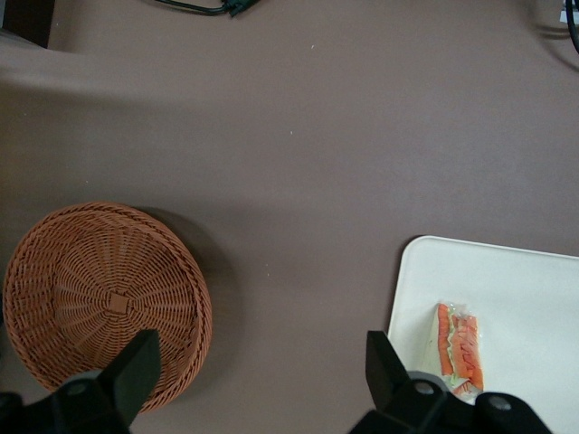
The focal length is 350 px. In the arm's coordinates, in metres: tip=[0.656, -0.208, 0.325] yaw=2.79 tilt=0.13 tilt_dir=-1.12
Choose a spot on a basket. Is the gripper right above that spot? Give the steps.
Basket: at (104, 303)
Spot straight below the gripper: (303, 241)
Error right in the image ≈ -0.287 m
Error up in the image ≈ -0.087 m
Image right, in the arm's axes = (cos(yaw), sin(yaw)) = (cos(2.79), sin(2.79)) = (-0.939, 0.344)
Image up, in the arm's axes = (-sin(yaw), cos(yaw)) = (-0.344, -0.939)
Move = error right × image right + error up × image up = -0.287 × (-0.939, 0.344) + (-0.087) × (-0.344, -0.939) = (0.299, -0.017) m
Target = tip + move = (0.656, -0.208) + (0.299, -0.017) = (0.955, -0.225) m
Distance to move = √(0.299² + (-0.017)²) = 0.299 m
Lined up (within 0.02 m)? 0.299 ≥ 0.02, so no
